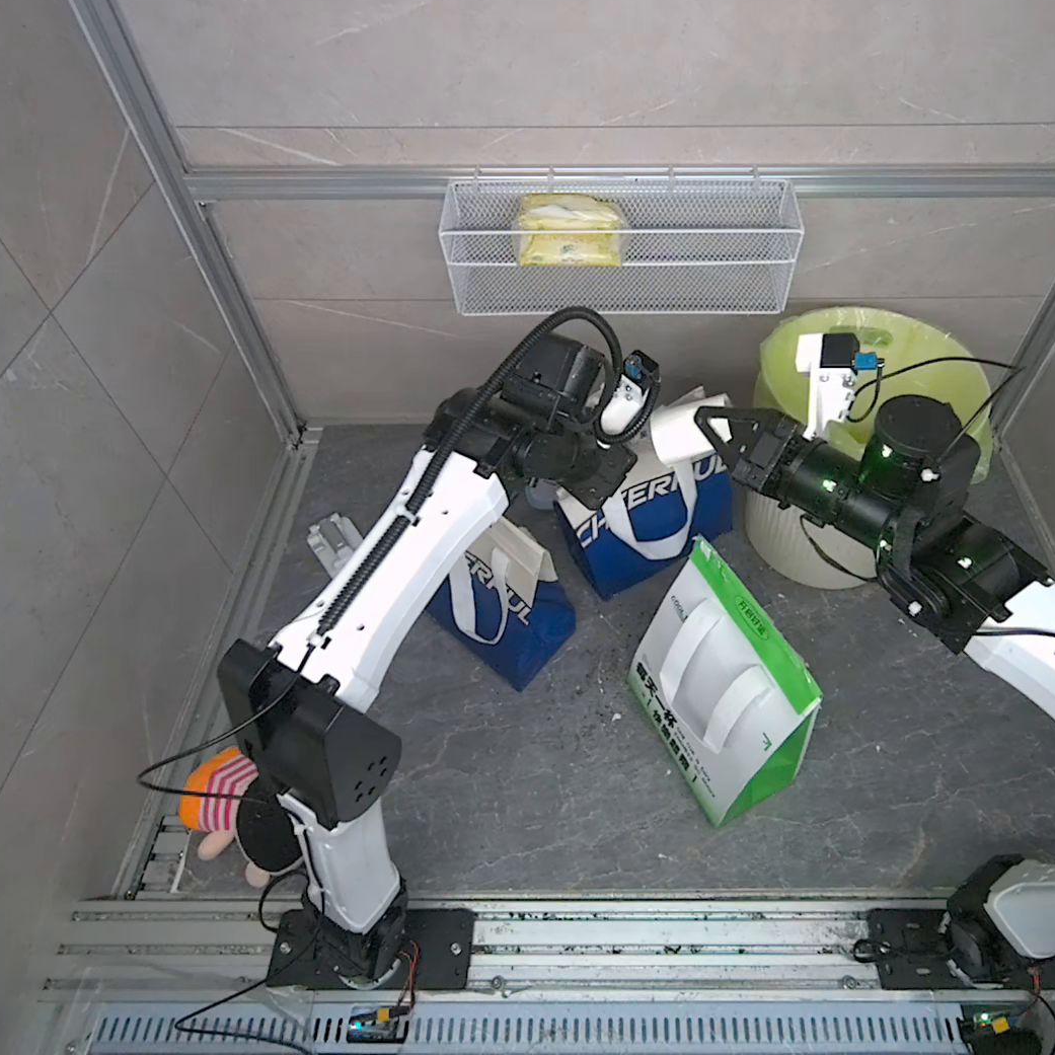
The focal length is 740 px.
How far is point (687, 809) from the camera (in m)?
0.838
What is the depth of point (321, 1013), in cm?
72.2
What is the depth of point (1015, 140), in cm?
91.6
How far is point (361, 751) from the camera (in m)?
0.474
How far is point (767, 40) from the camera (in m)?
0.821
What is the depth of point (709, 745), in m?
0.716
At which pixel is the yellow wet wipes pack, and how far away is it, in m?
(554, 230), 0.888 m
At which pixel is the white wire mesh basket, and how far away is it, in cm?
(682, 249), 90.6 cm
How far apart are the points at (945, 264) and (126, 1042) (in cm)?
131.0
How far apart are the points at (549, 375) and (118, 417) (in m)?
0.583
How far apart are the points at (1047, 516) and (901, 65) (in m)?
0.709
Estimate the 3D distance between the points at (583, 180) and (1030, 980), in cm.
99.0
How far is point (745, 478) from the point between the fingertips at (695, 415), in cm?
10.1
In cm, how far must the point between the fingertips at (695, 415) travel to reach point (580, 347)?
12.8
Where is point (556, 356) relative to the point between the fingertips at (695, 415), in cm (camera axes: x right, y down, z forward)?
-11.9, -3.9, -7.7
